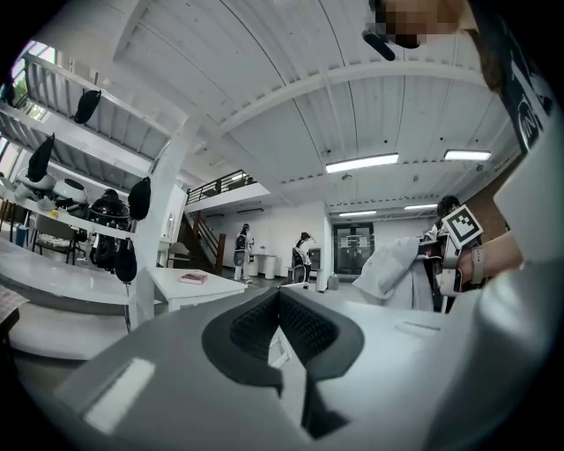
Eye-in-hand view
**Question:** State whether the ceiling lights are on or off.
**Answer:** On

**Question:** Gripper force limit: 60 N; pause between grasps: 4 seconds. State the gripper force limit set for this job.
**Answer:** The gripper force limit is 60 N.

**Question:** Tell me the distance between the camera and pixel (320, 142). Report lengths in m. Leave out the unit.
**Answer:** 2.03

**Question:** Compute the depth of pixel (356, 268) in camera coordinates. Report lengths in m. Leave out the unit.
**Answer:** 5.21

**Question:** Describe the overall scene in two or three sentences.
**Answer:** A wide fisheye view shows a bright indoor workspace with a white ribbed ceiling, long lights and a staircase in the background. Dark gripper jaws are in the foreground, with white shelving and hanging black items on the left. A person's arm with a wristband is on the right, near a square black-and-white marker, and figures stand farther back in the room.

**Question:** What's the depth to the clothing at (394, 272), in m? Leave out the unit.
**Answer:** 0.20

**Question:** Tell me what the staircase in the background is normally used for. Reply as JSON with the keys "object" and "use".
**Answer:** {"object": "staircase", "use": "walking up and down between floors"}

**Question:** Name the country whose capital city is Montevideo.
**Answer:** Uruguay

